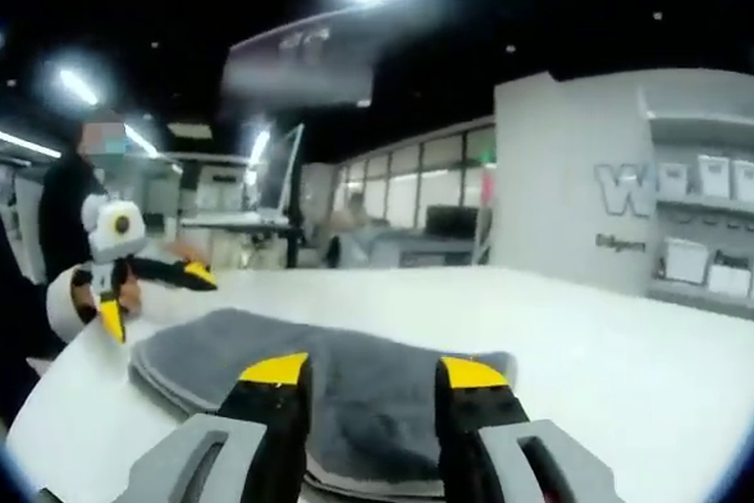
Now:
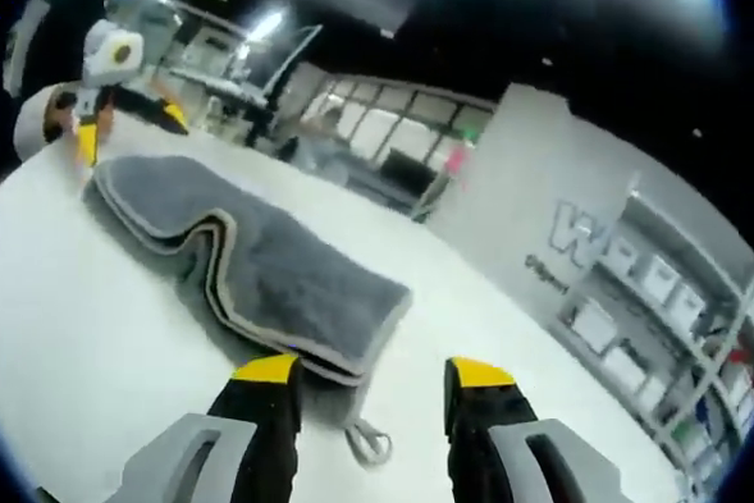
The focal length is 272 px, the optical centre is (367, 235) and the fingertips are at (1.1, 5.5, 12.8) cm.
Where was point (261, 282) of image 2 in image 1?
[345, 427]
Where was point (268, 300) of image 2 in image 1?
[358, 447]
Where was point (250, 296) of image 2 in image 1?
[336, 448]
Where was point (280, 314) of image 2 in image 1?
[376, 458]
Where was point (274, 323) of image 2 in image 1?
[372, 470]
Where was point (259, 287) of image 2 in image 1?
[344, 434]
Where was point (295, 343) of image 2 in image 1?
[404, 490]
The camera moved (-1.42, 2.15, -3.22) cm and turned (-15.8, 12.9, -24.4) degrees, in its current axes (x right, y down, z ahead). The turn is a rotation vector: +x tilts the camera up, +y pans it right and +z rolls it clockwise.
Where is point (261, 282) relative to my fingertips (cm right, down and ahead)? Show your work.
Match in image 1: (345, 427)
Lens distortion: too large to triangulate
Depth by eye ~ 18.2 cm
Right of the camera ~ -7.6 cm
Down from the camera ~ 3.3 cm
From the fingertips = (right, down, depth) - fingertips = (-7.6, 3.3, 18.2) - (1.1, 5.5, 12.8) = (-8.7, -2.2, 5.4) cm
Between the fingers? no
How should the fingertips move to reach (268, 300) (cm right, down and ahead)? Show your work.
Match in image 1: (358, 447)
Lens distortion: too large to triangulate
Depth by eye ~ 17.0 cm
Right of the camera ~ -6.7 cm
Down from the camera ~ 4.3 cm
From the fingertips = (right, down, depth) - fingertips = (-6.7, 4.3, 17.0) - (1.1, 5.5, 12.8) = (-7.8, -1.2, 4.2) cm
Between the fingers? no
